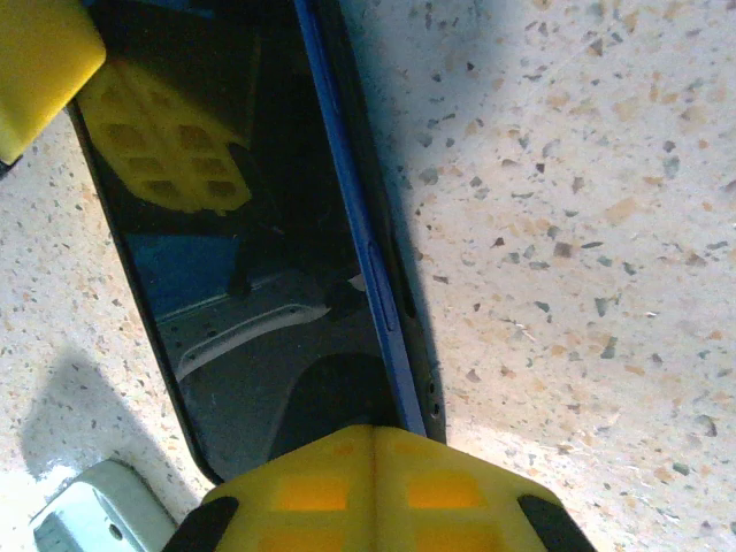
From where the picture was taken, point 507,108 is about 8.1 centimetres away.
A straight line from point 675,212 to point 112,407 would be 16.8 centimetres long.
Between point 374,393 and point 675,252, the nearer to the camera turns out to be point 675,252.
Point 194,253 lies at roughly 11.1 centimetres from the camera.
The range from the camera to point 675,212 is 7.5 centimetres.
Given point 112,407 and point 552,363, the farther one from the lens is point 112,407.
